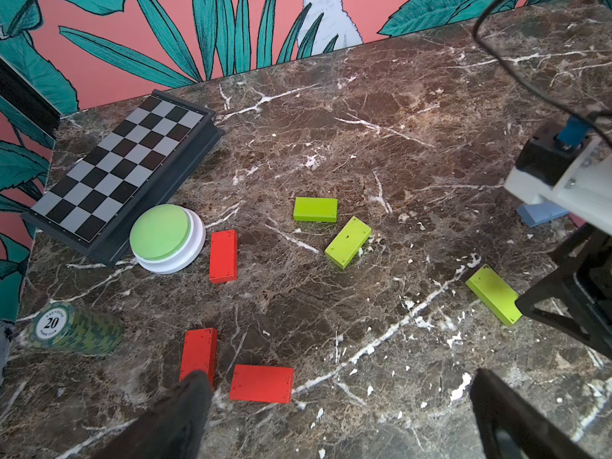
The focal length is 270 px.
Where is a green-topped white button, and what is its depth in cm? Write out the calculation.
Position in the image: (164, 236)
Edge pixels: (142, 213), (191, 262)
Apparent span = sqrt((191 - 142)^2 + (262 - 213)^2) = 69 px
True span: about 8.6 cm
Depth = focal length * true span / apparent span = 270 * 8.6 / 69 = 33.7 cm
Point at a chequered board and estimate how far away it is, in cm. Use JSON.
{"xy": [122, 171], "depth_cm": 37.2}
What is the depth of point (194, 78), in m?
0.533
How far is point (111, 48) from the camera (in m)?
0.453
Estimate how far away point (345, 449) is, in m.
0.261
